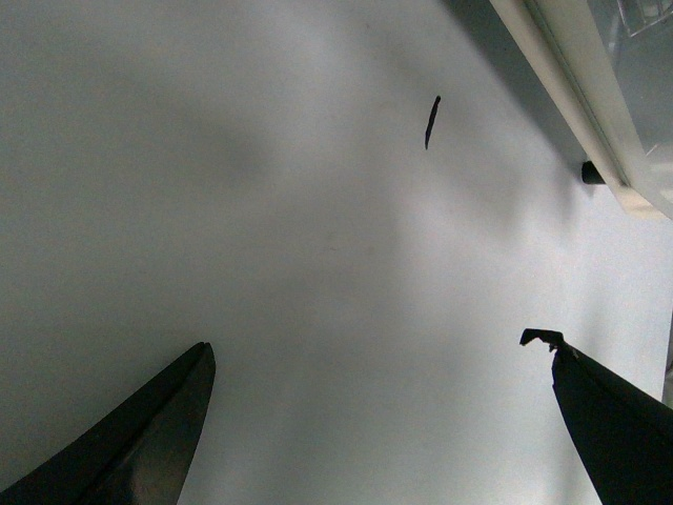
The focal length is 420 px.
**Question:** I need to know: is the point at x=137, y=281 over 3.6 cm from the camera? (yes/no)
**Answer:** yes

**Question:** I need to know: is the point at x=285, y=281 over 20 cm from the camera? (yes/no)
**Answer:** no

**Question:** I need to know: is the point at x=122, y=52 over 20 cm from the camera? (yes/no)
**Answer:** no

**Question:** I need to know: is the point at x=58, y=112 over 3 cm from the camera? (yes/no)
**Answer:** yes

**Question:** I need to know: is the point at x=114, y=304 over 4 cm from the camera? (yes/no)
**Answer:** yes

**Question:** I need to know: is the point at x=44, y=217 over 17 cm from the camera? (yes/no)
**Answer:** no

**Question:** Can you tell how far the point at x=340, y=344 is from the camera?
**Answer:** approx. 12.9 cm

